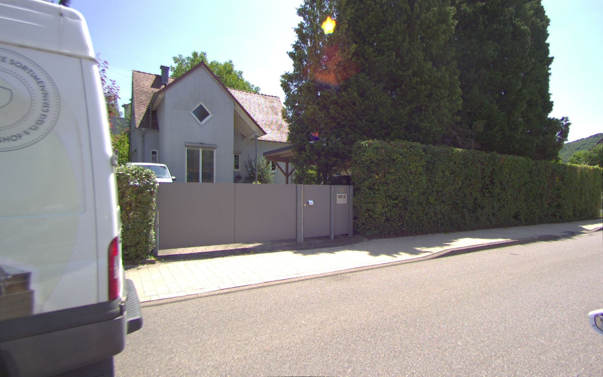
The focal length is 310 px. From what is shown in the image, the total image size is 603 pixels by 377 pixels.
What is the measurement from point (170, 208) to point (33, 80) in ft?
3.35

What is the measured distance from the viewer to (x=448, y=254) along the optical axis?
720cm

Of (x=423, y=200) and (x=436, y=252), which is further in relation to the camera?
(x=423, y=200)

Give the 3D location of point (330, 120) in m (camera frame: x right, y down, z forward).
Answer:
(0.96, -2.43, 11.10)

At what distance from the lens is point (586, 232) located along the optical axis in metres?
11.5

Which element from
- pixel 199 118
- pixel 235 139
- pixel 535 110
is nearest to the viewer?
pixel 535 110

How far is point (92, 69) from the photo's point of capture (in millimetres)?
1939

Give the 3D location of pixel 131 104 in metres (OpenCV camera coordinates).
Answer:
(-1.14, -0.55, 2.04)

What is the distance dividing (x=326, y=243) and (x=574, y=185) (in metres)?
15.4

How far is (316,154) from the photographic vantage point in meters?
10.9

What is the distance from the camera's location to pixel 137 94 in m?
2.08

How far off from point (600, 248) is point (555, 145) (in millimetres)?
8724

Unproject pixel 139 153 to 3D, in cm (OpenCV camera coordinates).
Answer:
(-108, -24, 204)

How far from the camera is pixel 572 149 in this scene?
42.7 metres

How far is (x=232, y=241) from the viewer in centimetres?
756

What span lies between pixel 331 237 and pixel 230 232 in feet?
9.54

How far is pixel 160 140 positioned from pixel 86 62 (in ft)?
1.97

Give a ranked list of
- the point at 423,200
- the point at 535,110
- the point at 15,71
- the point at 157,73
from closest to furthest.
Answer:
the point at 15,71, the point at 157,73, the point at 423,200, the point at 535,110

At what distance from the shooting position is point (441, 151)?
393 inches

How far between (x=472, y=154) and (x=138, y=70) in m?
11.5

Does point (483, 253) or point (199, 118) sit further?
point (199, 118)

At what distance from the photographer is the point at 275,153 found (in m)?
16.0

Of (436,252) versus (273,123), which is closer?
(436,252)
